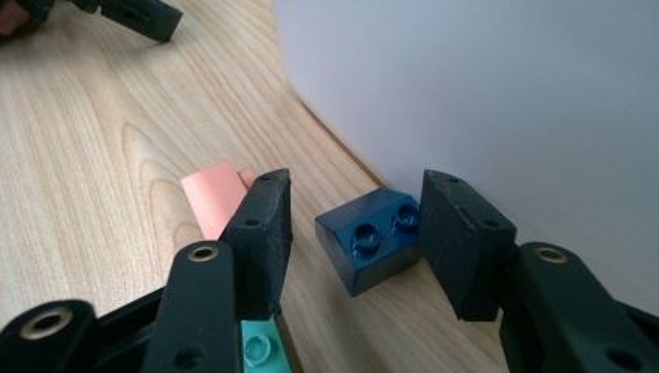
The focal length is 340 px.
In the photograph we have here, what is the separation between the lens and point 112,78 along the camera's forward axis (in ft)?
0.668

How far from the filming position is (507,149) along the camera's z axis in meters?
0.087

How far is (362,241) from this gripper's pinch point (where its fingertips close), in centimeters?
1.2

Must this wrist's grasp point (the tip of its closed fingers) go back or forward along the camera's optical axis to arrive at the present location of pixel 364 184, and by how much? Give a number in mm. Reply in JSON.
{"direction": "forward", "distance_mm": 46}

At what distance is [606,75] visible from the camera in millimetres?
61

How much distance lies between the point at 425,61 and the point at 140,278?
131 millimetres

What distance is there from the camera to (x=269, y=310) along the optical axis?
79 mm

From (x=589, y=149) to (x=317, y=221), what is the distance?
0.078m

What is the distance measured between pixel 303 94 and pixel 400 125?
6.7cm

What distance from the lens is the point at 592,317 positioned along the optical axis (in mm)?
54

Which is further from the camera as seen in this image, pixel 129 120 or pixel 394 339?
pixel 129 120

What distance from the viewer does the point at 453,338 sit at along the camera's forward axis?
0.121m

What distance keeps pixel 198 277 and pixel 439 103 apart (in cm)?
7.8

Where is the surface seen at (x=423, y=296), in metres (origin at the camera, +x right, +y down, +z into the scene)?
(0.037, 0.042, 0.130)

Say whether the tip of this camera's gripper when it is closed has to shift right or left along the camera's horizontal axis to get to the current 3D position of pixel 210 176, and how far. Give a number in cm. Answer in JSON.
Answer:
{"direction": "left", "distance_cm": 5.2}

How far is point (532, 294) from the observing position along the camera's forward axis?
62 millimetres

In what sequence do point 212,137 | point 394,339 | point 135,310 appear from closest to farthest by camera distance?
point 135,310
point 394,339
point 212,137

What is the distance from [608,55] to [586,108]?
0.035 ft

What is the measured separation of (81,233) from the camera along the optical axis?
145 millimetres

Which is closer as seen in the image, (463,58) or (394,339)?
(463,58)

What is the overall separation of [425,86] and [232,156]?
10.5cm

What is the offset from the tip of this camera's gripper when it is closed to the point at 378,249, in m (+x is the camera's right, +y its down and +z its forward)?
(0.008, 0.013, 0.001)

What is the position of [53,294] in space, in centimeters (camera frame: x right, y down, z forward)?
(-10.7, 4.2, 13.1)

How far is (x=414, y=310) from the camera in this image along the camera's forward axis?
0.127 meters

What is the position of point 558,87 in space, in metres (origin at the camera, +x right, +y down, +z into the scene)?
(0.048, -0.020, 0.069)

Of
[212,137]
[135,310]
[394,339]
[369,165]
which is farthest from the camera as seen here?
[212,137]

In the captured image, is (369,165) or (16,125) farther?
(16,125)
